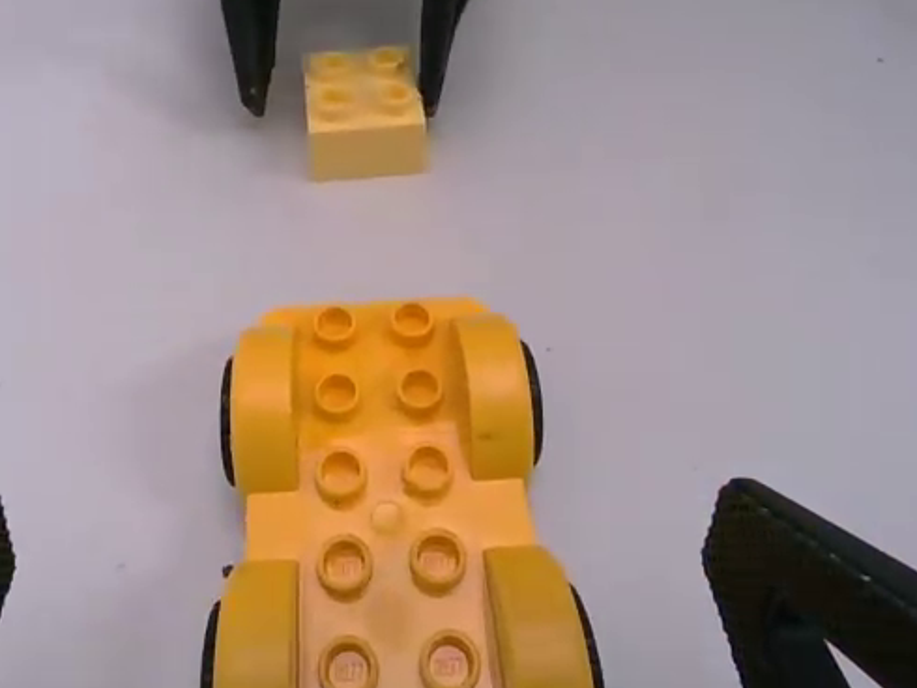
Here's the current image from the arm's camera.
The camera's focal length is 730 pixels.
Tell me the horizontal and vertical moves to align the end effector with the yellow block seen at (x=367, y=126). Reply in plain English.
The sideways and vertical offset from the gripper's axis to the yellow block seen at (x=367, y=126) is 0.2 centimetres to the right and 1.8 centimetres up.
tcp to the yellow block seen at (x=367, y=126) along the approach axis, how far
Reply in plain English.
For the fingertips to be even with the yellow block seen at (x=367, y=126), the arm must advance 12.2 centimetres.
